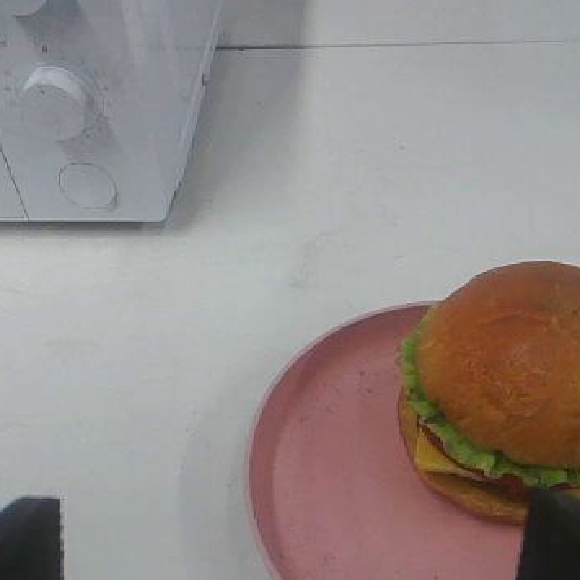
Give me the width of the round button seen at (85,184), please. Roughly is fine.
roughly 4 centimetres

